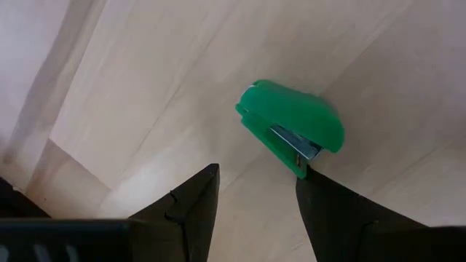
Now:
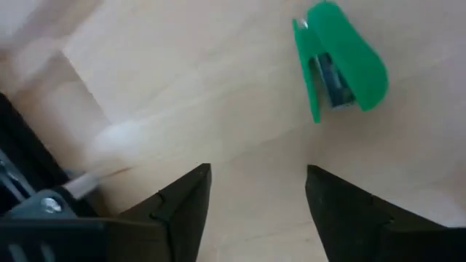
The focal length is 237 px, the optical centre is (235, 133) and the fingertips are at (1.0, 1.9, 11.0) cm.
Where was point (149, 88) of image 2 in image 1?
[130, 146]
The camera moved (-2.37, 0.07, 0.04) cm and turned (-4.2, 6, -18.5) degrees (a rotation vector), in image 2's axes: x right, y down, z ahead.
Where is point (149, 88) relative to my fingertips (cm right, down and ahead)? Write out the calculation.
Same point in image 1: (130, 146)
Lens distortion: small
Corrected for the turn = (130, 146) rotated by (4.2, -6, 18.5) degrees = (103, 89)
Disparity in x = 103 - 149 = -46 px
Pixels from centre = 103 - 235 = -132 px
Depth = (focal length * move right - pixels from centre * move ahead) / disparity = (237 * (-2.37) - (-132) * 0.04) / (-46) = (-561.69 - (-5.28)) / (-46) = -556.41 / (-46) = 12.1 cm
Right of the camera = (x - centre x) * depth / focal length = (149 - 235) * 12.1 / 237 = -4.4 cm
Down from the camera = (y - centre y) * depth / focal length = (88 - 133) * 12.1 / 237 = -2.3 cm
From the fingertips = (right, down, depth) - fingertips = (-4.4, -2.3, 12.1) - (1.0, 1.9, 11.0) = (-5.4, -4.2, 1.1) cm
Between the fingers? no
